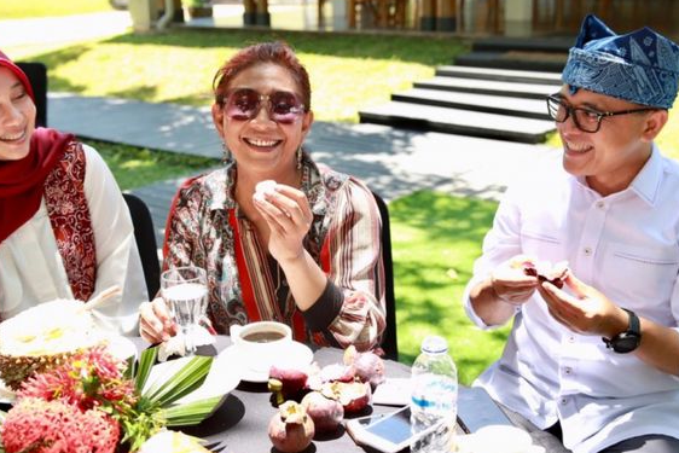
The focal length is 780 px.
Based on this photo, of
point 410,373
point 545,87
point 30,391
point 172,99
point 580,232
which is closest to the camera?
point 30,391

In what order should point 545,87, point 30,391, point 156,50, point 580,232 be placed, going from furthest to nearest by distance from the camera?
point 156,50 → point 545,87 → point 580,232 → point 30,391

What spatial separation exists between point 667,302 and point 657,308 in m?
0.03

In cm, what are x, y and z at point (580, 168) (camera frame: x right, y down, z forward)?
(69, -17, 226)

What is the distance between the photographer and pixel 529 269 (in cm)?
213

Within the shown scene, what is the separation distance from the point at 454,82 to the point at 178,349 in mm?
8998

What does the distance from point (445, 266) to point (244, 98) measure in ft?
10.2

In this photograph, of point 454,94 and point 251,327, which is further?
point 454,94

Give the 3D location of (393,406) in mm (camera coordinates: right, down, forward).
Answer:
(125, 420, 1827)

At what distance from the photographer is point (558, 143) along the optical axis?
8.43 meters

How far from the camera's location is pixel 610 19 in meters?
13.4

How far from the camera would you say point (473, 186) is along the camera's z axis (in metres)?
7.02

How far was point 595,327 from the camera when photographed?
2022 millimetres

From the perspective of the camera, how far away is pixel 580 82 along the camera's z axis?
219 cm

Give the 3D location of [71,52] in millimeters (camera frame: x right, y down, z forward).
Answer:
(-5537, -3599, 16120)

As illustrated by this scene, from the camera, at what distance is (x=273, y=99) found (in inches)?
93.4

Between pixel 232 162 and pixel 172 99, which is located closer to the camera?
pixel 232 162

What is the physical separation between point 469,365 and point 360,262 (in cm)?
184

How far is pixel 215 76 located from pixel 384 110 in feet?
25.1

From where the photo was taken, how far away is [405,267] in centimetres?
523

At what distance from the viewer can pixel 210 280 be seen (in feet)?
8.19

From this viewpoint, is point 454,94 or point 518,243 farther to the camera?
point 454,94

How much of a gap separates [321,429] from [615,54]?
127 centimetres
